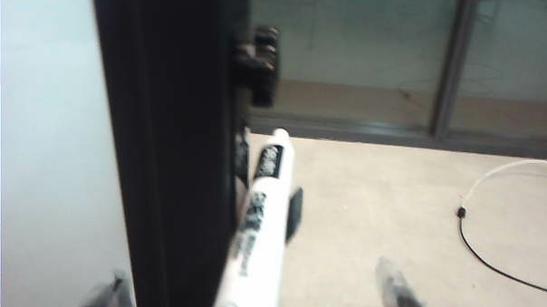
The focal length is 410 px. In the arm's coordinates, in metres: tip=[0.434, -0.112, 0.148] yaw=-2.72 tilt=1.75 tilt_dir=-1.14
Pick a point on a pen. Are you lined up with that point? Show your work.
Pen: at (255, 246)
Going straight down, the gripper lands at: (256, 285)
Offset right in the image ~ -0.002 m
Offset up in the image ~ 0.013 m
Image right, in the arm's axes = (cos(yaw), sin(yaw)) = (cos(-2.72), sin(-2.72)) = (-0.912, -0.409)
Image up, in the arm's axes = (-sin(yaw), cos(yaw)) = (0.409, -0.912)
Move = offset right * image right + offset up * image up = -0.002 * (-0.912, -0.409) + 0.013 * (0.409, -0.912) = (0.007, -0.011) m
Goal = tip + move = (0.434, -0.112) + (0.007, -0.011) = (0.441, -0.123) m
Distance to move = sqrt(0.007**2 + (-0.011)**2) = 0.013 m
Lined up (within 0.02 m)? 0.013 < 0.02, so yes
